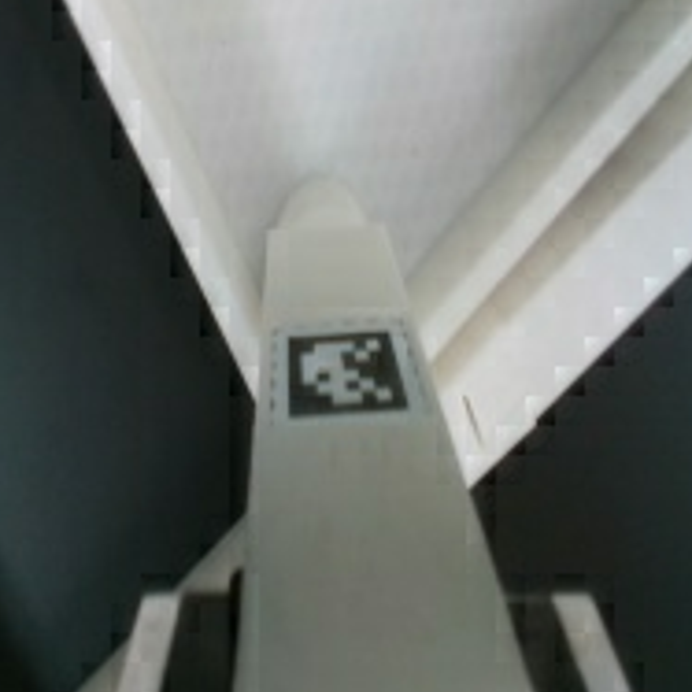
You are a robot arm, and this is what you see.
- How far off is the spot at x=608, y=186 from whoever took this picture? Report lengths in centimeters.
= 16.8
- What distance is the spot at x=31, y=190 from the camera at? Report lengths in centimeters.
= 17.7
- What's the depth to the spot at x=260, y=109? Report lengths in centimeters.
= 17.6
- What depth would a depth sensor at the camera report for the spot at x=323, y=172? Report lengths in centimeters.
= 18.2
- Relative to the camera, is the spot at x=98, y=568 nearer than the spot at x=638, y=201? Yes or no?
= No.
